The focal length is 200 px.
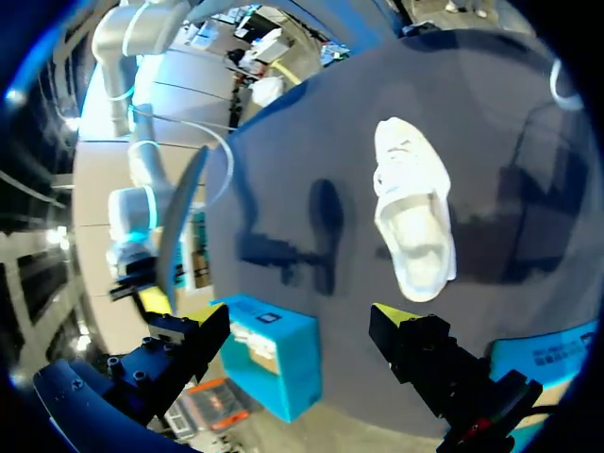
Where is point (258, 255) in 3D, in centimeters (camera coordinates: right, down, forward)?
(-13.1, 7.5, 61.1)

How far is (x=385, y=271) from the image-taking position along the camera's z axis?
1.123 ft

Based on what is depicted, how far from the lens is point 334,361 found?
1.386 feet

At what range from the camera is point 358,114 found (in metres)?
0.358

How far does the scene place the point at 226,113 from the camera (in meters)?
2.117

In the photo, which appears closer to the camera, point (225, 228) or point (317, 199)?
point (317, 199)

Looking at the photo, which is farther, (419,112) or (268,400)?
(268,400)

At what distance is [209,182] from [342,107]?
2.369 feet

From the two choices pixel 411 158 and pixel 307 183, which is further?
pixel 307 183

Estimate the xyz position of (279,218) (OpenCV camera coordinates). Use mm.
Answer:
(-55, -34, 534)

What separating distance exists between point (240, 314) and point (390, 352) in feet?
1.658

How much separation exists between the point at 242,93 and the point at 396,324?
2.934 metres

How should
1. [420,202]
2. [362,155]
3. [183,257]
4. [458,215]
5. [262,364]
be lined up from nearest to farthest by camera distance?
[420,202]
[458,215]
[362,155]
[262,364]
[183,257]

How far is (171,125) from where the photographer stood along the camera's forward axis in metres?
1.592

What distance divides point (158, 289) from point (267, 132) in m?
0.536

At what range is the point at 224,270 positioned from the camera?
79.2cm

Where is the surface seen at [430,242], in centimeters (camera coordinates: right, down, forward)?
(17.0, 1.4, 22.1)

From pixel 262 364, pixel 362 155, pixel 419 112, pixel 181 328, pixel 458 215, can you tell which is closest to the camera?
pixel 181 328

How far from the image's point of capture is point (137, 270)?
0.216m

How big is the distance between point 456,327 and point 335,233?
313 millimetres

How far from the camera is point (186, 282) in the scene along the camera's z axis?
4.885 ft

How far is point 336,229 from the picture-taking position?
415 millimetres

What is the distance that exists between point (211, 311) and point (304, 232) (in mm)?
396
